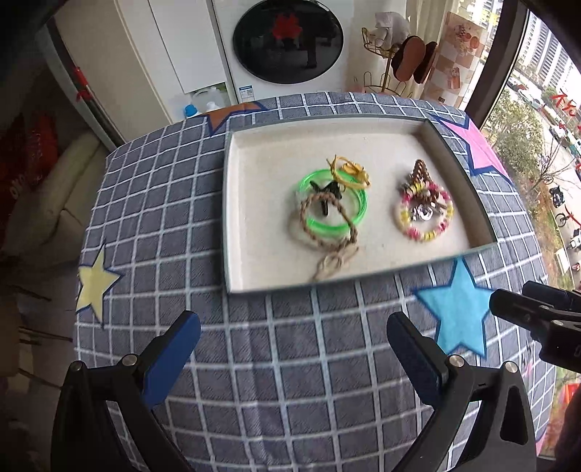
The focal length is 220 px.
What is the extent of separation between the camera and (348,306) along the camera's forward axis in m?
0.20

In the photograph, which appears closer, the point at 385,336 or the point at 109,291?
the point at 385,336

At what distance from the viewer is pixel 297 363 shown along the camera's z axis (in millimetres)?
187

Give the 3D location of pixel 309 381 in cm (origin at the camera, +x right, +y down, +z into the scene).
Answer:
(1.5, 12.2, 18.0)

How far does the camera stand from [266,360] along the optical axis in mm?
189

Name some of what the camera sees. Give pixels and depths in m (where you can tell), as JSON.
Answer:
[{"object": "grey checked cloth", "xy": [182, 218], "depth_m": 0.255}, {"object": "beige tray", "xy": [254, 174], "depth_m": 0.268}, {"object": "green bangle", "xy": [358, 207]}, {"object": "yellow cord charm", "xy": [350, 173]}, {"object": "washing machine", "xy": [287, 40]}, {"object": "braided rope bracelet", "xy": [316, 203]}]

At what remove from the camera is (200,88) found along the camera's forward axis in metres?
0.88

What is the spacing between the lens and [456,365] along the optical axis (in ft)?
0.20

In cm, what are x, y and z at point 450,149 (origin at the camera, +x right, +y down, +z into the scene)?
(21.7, -13.7, 23.1)

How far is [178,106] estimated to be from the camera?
2.668 ft

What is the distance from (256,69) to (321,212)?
102.9 centimetres

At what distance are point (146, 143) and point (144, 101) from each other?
0.57 meters

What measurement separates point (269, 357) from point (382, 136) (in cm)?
32.1

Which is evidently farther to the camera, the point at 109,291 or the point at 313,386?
the point at 109,291

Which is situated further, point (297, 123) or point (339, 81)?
point (339, 81)

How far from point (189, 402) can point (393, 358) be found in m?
0.21

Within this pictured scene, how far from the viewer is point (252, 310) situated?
209 millimetres

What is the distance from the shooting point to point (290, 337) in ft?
0.64
